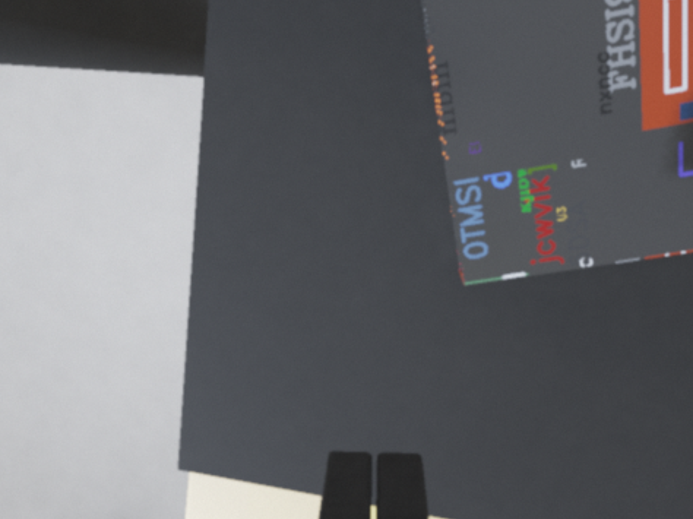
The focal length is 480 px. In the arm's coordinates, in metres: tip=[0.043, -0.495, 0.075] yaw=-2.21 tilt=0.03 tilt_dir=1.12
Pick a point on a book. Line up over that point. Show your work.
Book: at (632, 70)
Spot straight below the gripper: (385, 300)
Offset right in the image ≈ 0.076 m
Offset up in the image ≈ 0.086 m
Image right, in the arm's axes = (cos(yaw), sin(yaw)) = (cos(-2.21), sin(-2.21)) = (-0.597, -0.803)
Image up, in the arm's axes = (-sin(yaw), cos(yaw)) = (0.803, -0.597)
Move = offset right × image right + offset up × image up = 0.076 × (-0.597, -0.803) + 0.086 × (0.803, -0.597) = (0.024, -0.112) m
Goal = tip + move = (0.043, -0.495) + (0.024, -0.112) = (0.067, -0.607) m
Length of the move = √(0.024² + (-0.112)²) = 0.115 m
Lined up before moving (within 0.02 m)? 0.115 ≥ 0.02, so no
